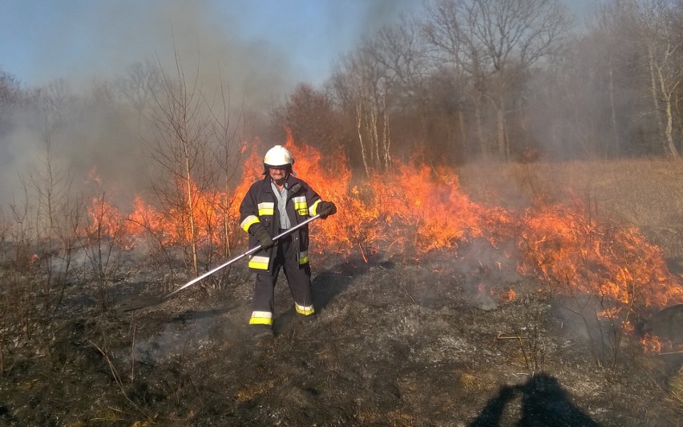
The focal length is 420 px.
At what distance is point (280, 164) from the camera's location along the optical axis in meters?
4.36

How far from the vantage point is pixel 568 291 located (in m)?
5.11

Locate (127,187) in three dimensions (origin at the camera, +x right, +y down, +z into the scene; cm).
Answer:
(-734, -90, 1458)

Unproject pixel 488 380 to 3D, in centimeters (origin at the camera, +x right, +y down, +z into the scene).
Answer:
(123, 140, 355)

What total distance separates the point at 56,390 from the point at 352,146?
18.8 metres

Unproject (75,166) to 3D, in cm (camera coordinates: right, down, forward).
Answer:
(-948, -167, 1514)

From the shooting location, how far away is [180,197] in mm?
5570

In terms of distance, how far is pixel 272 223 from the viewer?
4.41 metres

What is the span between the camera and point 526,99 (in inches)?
679

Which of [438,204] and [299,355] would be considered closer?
[299,355]

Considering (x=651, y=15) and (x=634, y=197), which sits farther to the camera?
(x=651, y=15)

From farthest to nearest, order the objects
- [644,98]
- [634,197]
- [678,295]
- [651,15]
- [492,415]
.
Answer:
1. [644,98]
2. [651,15]
3. [634,197]
4. [678,295]
5. [492,415]

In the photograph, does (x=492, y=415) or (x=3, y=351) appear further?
(x=3, y=351)

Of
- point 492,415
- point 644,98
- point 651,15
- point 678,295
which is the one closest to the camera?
point 492,415

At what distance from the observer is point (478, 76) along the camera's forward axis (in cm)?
2381

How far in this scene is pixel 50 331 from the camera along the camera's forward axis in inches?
185

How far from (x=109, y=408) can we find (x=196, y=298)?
7.08 ft

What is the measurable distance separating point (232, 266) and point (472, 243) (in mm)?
3889

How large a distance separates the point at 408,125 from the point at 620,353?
21.0 m

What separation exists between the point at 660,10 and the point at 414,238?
14126mm

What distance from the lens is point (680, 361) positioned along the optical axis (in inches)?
147

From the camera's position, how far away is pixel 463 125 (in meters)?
25.1

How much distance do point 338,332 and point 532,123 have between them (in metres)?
13.5
